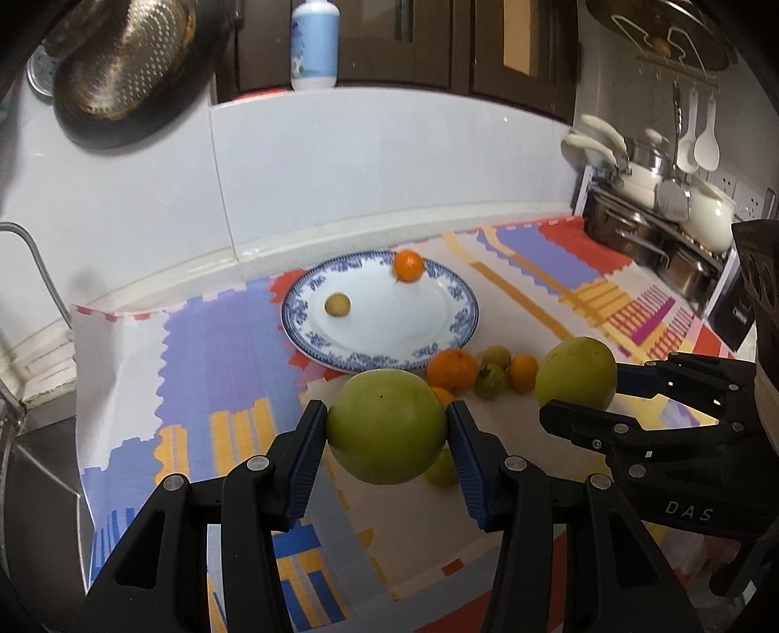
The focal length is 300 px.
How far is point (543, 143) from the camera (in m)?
0.444
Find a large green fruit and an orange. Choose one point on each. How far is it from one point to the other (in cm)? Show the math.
Large green fruit: at (388, 420), depth ≈ 10.0 cm
Orange: at (407, 262), depth ≈ 36.0 cm
Difference across the image ≈ 11.7 cm
Depth difference = 36.0 − 10.0 = 26.0 cm
Total distance = √(difference across the image² + depth difference²) = √(11.7² + 26.0²) = 28.5 cm
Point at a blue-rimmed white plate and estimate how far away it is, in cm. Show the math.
Pixel: (396, 324)
Edge pixels: (281, 315), (477, 307)
Size in the image = √((477 − 281)² + (315 − 307)²) = 196 px
True size ≈ 21.9 cm
Depth = focal length × true size ÷ size in the image = 300 × 21.9 ÷ 196 = 33.5 cm
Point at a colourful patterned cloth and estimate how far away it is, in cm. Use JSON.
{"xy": [374, 557], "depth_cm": 15.3}
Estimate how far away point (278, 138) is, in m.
0.285
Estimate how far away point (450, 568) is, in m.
0.145
